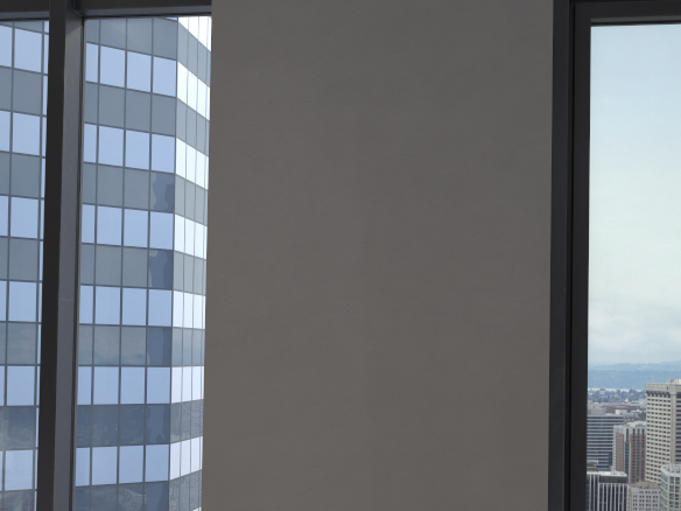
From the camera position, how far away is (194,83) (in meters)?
3.63

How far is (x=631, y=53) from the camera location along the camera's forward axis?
336cm

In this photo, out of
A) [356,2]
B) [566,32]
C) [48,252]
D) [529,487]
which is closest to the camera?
[529,487]

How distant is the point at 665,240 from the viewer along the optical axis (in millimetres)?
3283

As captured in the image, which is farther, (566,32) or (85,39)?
(85,39)

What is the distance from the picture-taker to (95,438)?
140 inches

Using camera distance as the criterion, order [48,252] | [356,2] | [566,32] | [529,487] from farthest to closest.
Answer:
[48,252]
[566,32]
[356,2]
[529,487]

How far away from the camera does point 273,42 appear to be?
310 centimetres

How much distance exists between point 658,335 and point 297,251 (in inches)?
47.0

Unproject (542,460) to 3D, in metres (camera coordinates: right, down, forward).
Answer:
(0.56, 0.57, 2.83)

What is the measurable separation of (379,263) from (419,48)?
0.63m

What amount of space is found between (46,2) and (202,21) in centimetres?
55

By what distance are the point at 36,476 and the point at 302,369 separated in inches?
47.3

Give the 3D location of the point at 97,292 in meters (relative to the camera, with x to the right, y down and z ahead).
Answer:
(-0.84, 0.13, 3.62)

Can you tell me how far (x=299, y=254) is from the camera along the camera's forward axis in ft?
9.90

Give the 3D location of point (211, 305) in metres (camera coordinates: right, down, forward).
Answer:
(-0.38, 0.15, 3.05)

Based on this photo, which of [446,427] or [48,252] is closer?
[446,427]

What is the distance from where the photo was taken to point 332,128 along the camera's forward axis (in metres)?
3.04

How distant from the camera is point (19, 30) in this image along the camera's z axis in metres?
3.77

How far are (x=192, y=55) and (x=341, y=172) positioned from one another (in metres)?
0.92

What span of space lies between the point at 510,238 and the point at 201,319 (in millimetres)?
1172

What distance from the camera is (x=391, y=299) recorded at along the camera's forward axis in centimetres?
296
